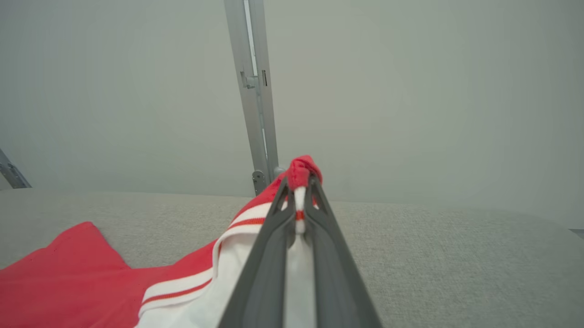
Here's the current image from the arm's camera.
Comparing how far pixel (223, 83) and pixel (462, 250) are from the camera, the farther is pixel (223, 83).
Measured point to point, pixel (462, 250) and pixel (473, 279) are 3.8 cm apart.
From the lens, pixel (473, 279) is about 22.3 cm away.
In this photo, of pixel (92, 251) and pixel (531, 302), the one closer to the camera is pixel (531, 302).
